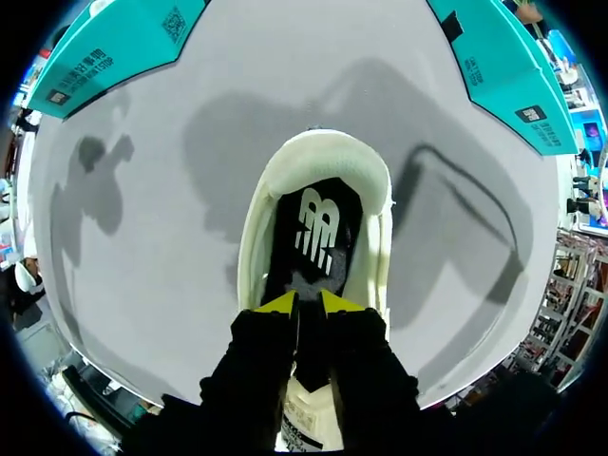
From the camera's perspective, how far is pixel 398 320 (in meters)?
0.201

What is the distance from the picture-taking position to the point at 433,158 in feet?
0.608

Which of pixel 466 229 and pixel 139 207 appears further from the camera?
pixel 466 229

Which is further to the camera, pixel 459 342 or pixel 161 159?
pixel 459 342

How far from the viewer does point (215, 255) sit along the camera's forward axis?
0.178 metres

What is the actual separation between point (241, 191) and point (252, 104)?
0.087m

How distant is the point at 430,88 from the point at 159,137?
0.323 m

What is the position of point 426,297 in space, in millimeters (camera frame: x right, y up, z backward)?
(143, -96, -201)

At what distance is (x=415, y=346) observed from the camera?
0.686ft

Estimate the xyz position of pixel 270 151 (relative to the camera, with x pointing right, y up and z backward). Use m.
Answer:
(-0.034, 0.061, -0.173)

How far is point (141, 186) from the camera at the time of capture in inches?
6.45

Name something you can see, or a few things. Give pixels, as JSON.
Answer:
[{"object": "black insole", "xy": [313, 233]}, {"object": "shoe", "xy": [313, 153]}]

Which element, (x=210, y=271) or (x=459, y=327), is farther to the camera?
(x=459, y=327)

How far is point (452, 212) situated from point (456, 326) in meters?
0.183

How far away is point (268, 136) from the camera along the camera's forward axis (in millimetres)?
172

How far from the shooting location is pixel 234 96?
0.165 meters

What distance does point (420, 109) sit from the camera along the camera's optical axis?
0.588 ft

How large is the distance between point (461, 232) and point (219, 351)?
0.328 metres
